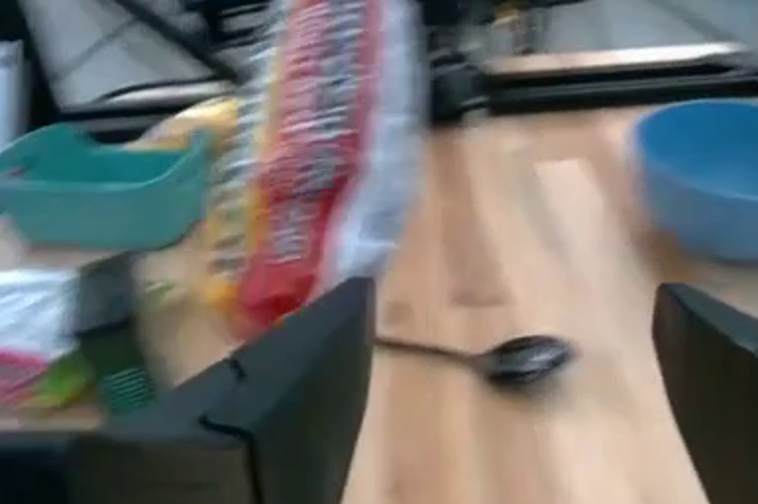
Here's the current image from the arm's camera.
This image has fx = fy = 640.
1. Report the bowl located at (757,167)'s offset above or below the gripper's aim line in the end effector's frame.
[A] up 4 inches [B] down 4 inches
B
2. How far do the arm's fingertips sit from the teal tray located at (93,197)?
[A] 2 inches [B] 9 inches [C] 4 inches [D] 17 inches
D
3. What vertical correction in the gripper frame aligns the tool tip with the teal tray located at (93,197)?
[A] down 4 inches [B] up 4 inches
A
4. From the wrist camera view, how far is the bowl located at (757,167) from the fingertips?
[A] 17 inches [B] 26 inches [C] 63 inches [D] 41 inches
A
